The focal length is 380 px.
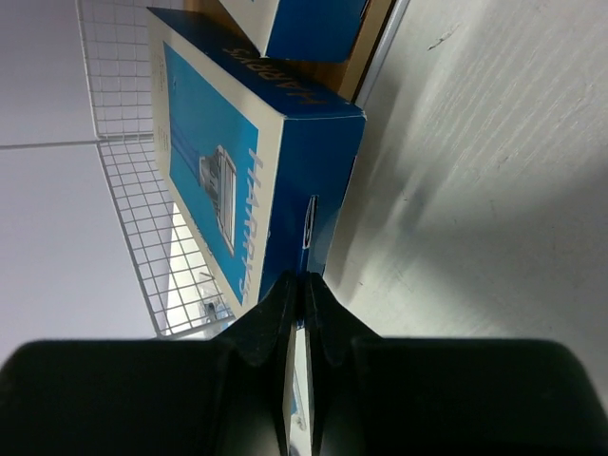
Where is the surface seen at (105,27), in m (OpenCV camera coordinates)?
(-0.141, -0.143, 0.265)

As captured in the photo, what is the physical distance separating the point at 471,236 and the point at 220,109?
10.9cm

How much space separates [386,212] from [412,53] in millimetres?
61

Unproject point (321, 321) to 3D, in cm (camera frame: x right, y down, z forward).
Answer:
(0.5, 2.3, 9.1)

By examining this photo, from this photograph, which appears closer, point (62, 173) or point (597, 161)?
point (597, 161)

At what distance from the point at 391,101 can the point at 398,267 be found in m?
0.07

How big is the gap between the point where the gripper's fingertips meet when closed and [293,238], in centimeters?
1.5

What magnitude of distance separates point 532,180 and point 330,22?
81mm

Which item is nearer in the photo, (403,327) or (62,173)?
(403,327)

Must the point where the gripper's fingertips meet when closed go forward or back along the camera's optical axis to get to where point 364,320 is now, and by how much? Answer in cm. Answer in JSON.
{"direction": "forward", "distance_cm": 3.7}

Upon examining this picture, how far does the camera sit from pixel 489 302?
0.13 m

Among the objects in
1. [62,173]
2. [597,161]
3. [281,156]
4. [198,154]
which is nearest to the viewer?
[597,161]

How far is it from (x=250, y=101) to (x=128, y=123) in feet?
0.80

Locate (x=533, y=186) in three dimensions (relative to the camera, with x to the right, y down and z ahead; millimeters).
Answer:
(66, -12, 106)

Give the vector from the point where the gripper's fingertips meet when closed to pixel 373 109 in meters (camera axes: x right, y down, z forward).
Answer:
(0.032, -0.066, 0.003)

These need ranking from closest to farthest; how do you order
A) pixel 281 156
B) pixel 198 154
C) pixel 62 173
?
1. pixel 281 156
2. pixel 198 154
3. pixel 62 173

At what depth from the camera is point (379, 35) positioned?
14.1 cm

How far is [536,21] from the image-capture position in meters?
0.10

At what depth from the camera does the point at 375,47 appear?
14.3 centimetres

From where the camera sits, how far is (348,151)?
131mm

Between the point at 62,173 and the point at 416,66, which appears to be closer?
the point at 416,66

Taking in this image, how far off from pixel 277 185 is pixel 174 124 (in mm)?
131

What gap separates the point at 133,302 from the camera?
58.8 centimetres

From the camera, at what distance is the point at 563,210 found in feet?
0.33

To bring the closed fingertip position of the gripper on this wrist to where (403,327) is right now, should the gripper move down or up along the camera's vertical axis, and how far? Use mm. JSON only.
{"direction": "down", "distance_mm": 25}

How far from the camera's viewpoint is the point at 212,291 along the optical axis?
1.249ft

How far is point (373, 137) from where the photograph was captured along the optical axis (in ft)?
0.51
